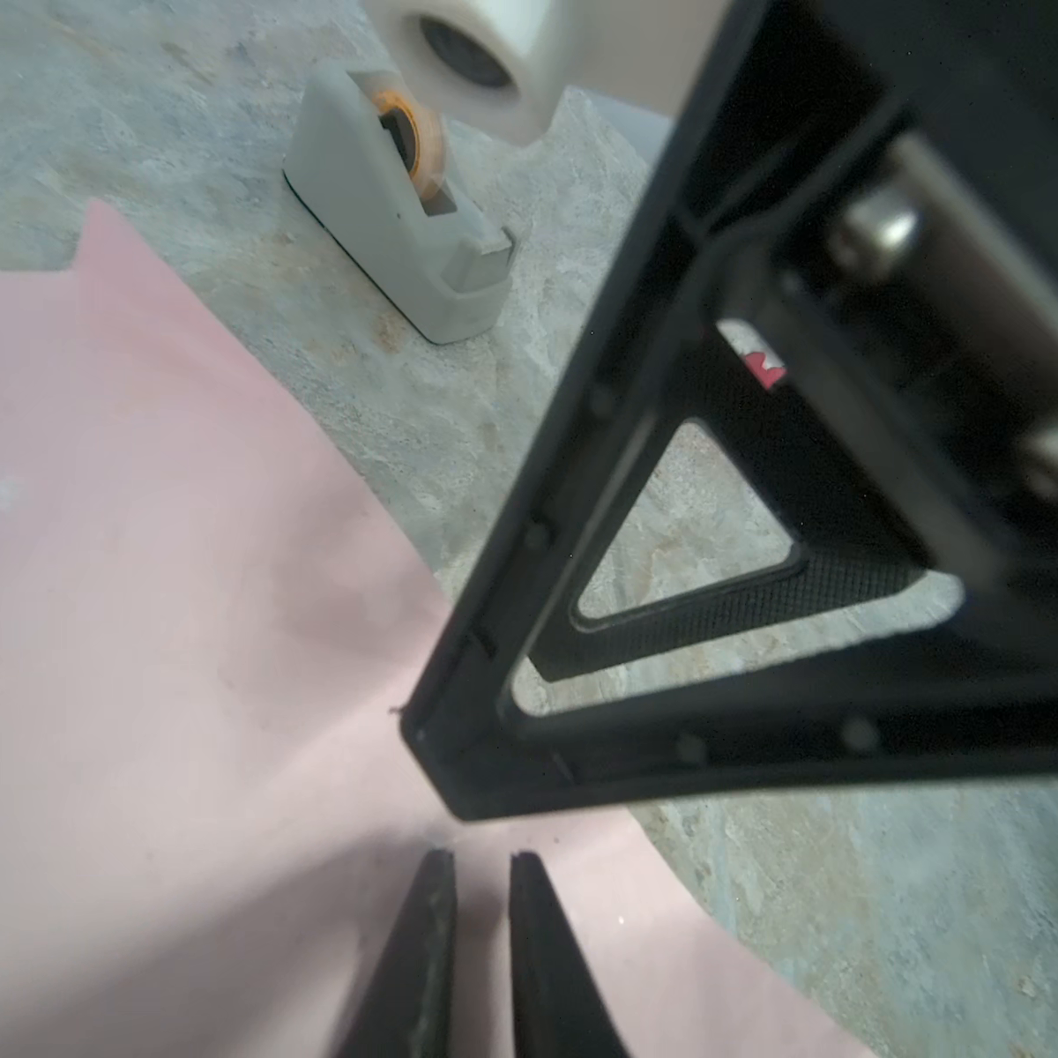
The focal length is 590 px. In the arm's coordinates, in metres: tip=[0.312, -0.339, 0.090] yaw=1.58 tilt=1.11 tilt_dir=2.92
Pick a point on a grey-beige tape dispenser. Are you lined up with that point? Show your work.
Grey-beige tape dispenser: pixel (413, 248)
Where the gripper would land if lowered straight down: (364, 907)
Offset right in the image ≈ -0.012 m (measured in the arm's xy plane; from this camera angle, the point appears right of the landing spot)
Offset up in the image ≈ 0.227 m
Image right, in the arm's axes = (cos(yaw), sin(yaw)) = (cos(1.58), sin(1.58)) = (-0.009, 1.000)
Image up, in the arm's axes = (-sin(yaw), cos(yaw)) = (-1.000, -0.009)
Move = offset right × image right + offset up × image up = -0.012 × (-0.009, 1.000) + 0.227 × (-1.000, -0.009) = (-0.227, -0.014) m
New position = tip + move = (0.312, -0.339) + (-0.227, -0.014) = (0.085, -0.353) m
Distance to move = √((-0.227)² + (-0.014)²) = 0.227 m
Lined up (within 0.02 m)? 0.227 ≥ 0.02, so no
